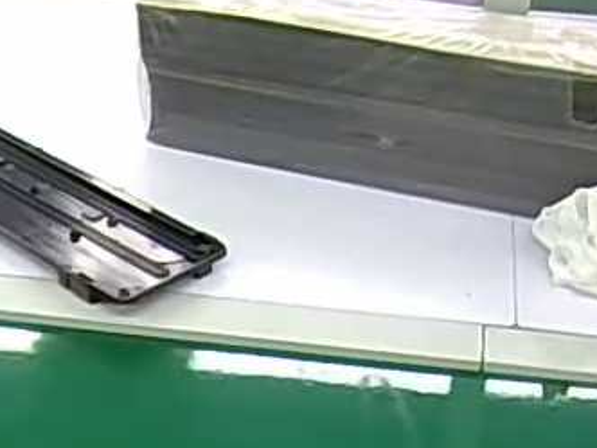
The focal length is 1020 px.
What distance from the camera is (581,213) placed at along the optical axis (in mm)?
705

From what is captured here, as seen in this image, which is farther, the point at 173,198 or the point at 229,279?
the point at 173,198

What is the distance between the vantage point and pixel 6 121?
3.088ft

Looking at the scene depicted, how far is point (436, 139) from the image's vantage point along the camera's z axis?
2.729 feet

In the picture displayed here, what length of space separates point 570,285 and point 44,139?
1.555 feet

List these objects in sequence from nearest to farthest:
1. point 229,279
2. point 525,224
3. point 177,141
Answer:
1. point 229,279
2. point 525,224
3. point 177,141

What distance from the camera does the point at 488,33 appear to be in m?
0.810

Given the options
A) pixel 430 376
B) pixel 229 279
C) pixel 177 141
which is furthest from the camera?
pixel 177 141

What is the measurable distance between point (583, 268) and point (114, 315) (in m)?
0.327

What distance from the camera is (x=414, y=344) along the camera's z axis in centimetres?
69.6

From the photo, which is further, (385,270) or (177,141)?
(177,141)

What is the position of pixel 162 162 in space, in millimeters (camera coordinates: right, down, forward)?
(-118, -53, 893)

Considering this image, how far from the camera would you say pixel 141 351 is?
686 millimetres

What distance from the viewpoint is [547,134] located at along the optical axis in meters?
0.791

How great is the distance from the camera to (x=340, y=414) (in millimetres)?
654

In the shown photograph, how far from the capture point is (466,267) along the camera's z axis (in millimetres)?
764

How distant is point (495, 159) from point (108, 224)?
0.307m

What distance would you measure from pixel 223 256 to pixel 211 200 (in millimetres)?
96

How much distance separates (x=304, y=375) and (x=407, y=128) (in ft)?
0.839

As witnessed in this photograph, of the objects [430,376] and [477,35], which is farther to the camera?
[477,35]

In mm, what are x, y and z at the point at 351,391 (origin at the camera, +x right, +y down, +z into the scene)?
(35, 109, 668)

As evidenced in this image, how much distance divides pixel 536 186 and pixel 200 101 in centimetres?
29.6

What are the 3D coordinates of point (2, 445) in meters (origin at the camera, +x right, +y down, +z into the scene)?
(-0.175, 0.131, 0.612)
